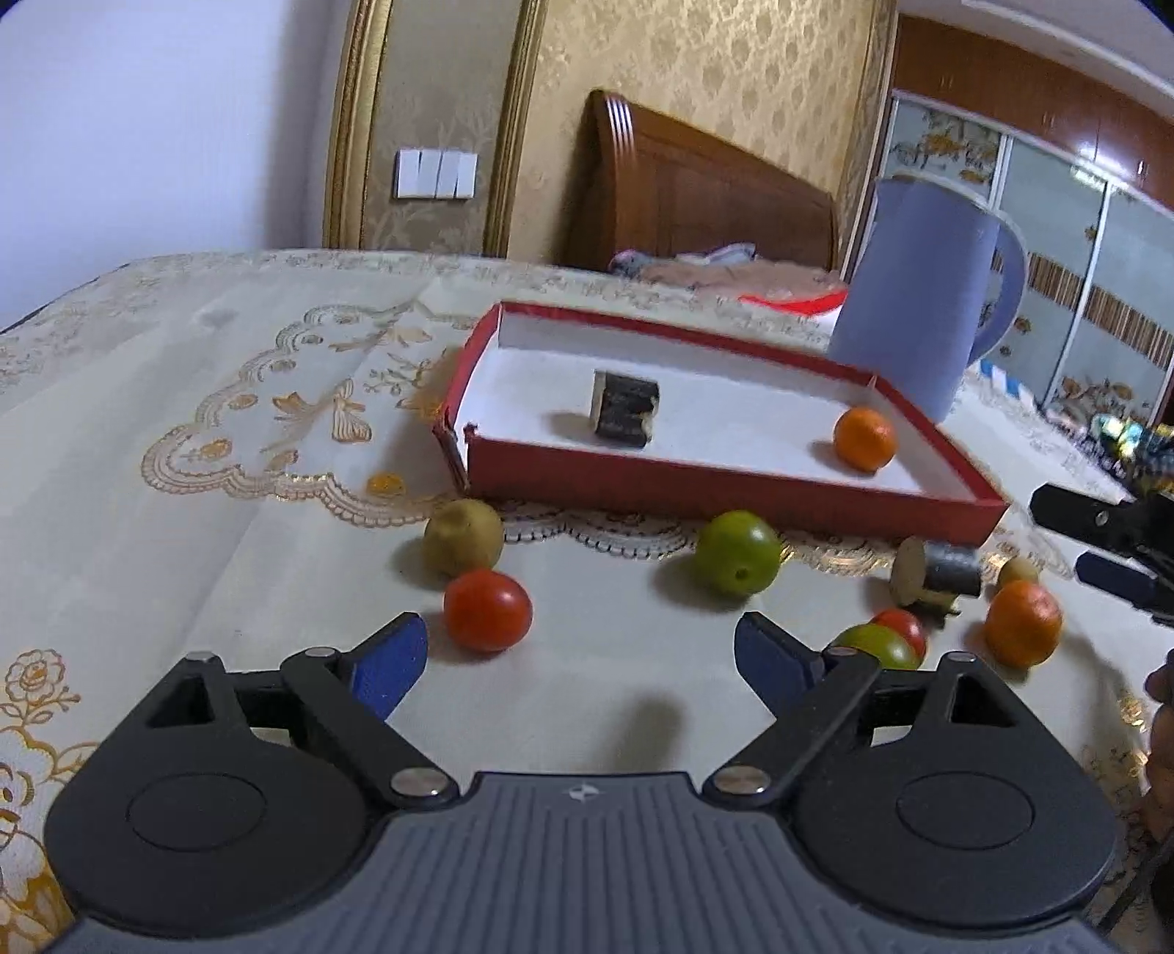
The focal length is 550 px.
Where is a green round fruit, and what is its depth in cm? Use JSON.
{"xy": [738, 553], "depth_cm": 20.2}
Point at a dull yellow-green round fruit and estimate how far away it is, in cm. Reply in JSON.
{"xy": [463, 536], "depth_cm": 18.6}
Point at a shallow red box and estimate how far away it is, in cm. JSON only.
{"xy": [734, 489], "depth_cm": 23.7}
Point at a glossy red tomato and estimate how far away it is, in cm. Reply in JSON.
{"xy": [489, 610], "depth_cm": 16.2}
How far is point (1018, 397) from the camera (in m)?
1.576
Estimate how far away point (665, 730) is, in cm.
15.7
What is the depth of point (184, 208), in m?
0.636
